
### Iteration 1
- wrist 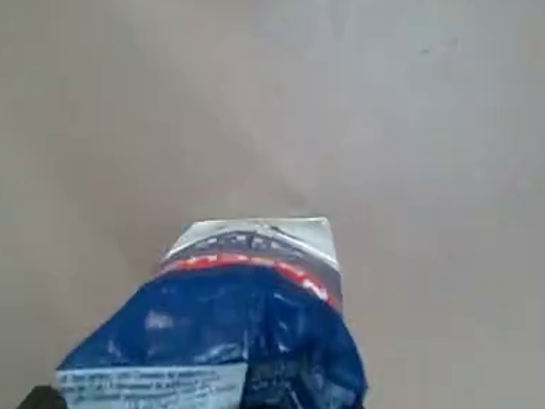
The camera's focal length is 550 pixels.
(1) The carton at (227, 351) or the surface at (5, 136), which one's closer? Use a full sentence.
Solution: Between the carton at (227, 351) and the surface at (5, 136), the nearer to the camera turns out to be the carton at (227, 351).

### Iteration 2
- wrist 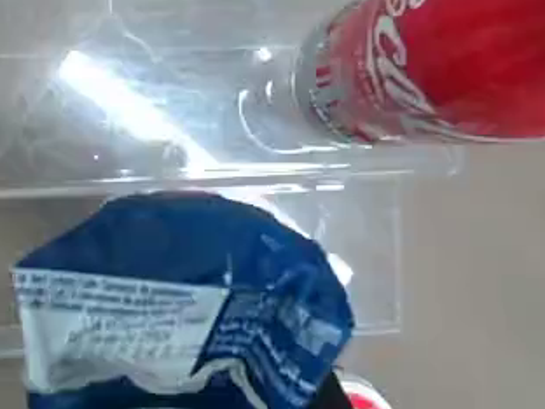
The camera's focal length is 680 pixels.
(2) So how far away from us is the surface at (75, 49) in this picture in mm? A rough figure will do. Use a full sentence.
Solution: The surface at (75, 49) sits 243 millimeters from the camera.
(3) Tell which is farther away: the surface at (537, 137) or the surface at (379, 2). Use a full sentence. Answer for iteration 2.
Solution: In terms of distance to the camera, between the surface at (537, 137) and the surface at (379, 2) the larger belongs to the surface at (379, 2).
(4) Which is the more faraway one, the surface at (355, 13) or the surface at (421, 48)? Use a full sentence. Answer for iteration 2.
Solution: When the surface at (355, 13) and the surface at (421, 48) are compared by camera distance, the farther is the surface at (355, 13).

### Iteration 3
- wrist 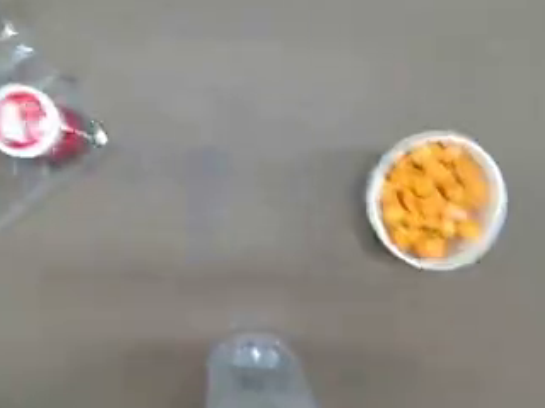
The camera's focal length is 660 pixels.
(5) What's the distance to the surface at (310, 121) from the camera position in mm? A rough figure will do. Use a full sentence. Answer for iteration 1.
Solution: The distance between the lens and the surface at (310, 121) is 296 millimeters.
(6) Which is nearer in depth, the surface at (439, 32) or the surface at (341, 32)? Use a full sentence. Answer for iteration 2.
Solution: Between the surface at (341, 32) and the surface at (439, 32), the nearer to the camera turns out to be the surface at (439, 32).
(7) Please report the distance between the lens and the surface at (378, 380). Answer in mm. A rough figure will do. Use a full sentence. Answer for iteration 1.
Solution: The surface at (378, 380) appears at a camera distance of 307 millimeters.
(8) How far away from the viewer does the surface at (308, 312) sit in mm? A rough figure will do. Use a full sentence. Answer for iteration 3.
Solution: Looking through the camera, the surface at (308, 312) is about 642 millimeters away.
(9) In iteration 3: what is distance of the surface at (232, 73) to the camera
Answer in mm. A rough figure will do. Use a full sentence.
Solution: Measured from the camera, the surface at (232, 73) is 625 millimeters away.
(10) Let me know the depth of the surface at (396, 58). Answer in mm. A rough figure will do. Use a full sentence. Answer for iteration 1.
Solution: The distance from the camera to the surface at (396, 58) is 293 millimeters.
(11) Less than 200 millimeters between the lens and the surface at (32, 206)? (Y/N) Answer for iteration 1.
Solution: N.
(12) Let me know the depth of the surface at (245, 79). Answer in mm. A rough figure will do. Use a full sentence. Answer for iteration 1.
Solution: The scene depth at the surface at (245, 79) is 294 millimeters.
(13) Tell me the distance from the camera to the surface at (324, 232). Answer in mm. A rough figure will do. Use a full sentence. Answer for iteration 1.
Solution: From the lens, the surface at (324, 232) is about 286 millimeters away.
